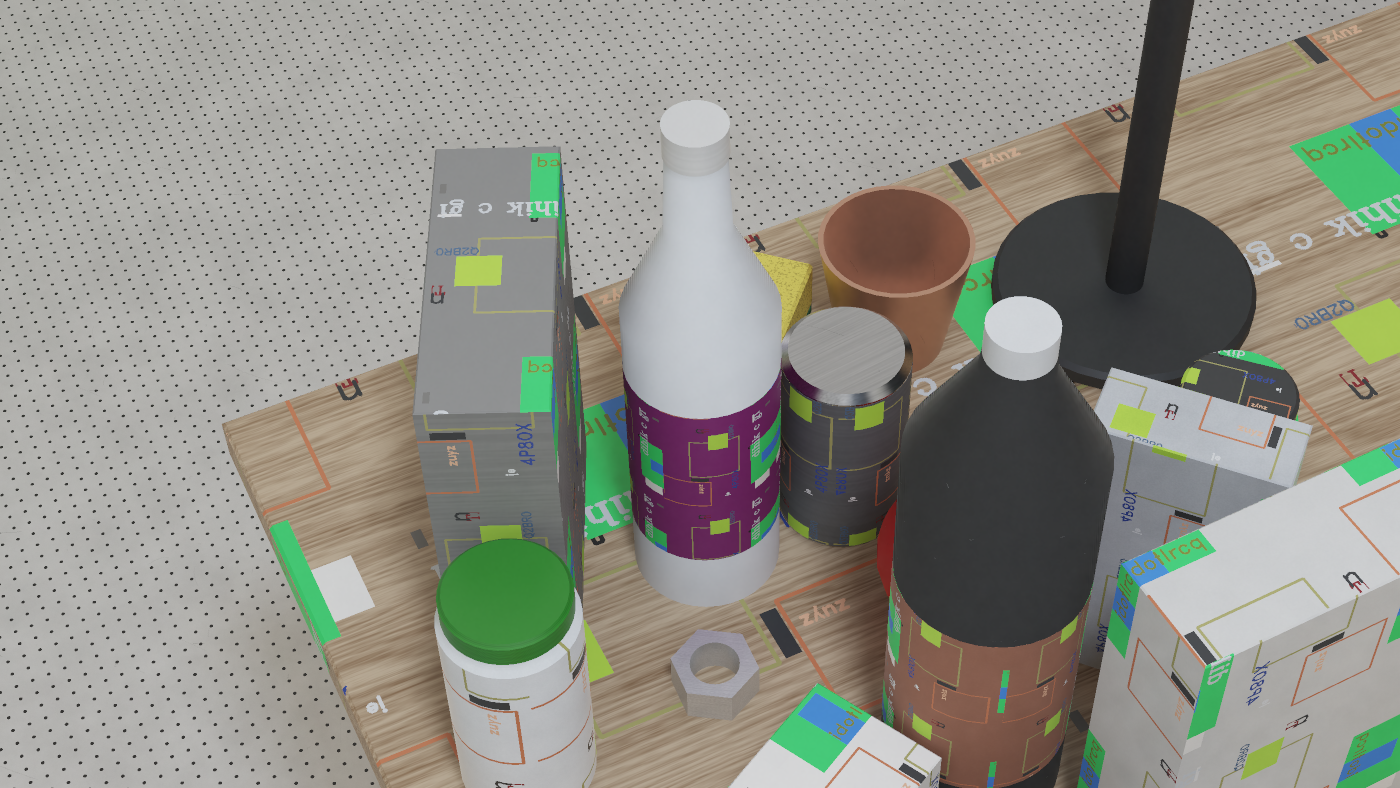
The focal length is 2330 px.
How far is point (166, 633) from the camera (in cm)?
202.7
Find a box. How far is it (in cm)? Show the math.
Position in the image: (500, 358)
Edges: (492, 148), (502, 538)
Apparent size = √((502 - 492)² + (538 - 148)²) = 390 px
Actual size ≈ 18.6 cm
Distance from the camera = focal length × actual size / apparent size = 2330 × 18.6 / 390 = 111.1 cm
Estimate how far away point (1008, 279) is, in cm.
132.9
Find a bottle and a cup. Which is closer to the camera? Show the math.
Bottle: at (996, 557), depth ≈ 94.7 cm
Cup: at (899, 260), depth ≈ 131.9 cm
Depths: 94.7 < 131.9
Closer: bottle
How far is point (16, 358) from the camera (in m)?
2.241
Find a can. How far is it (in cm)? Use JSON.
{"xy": [842, 423], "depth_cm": 114.3}
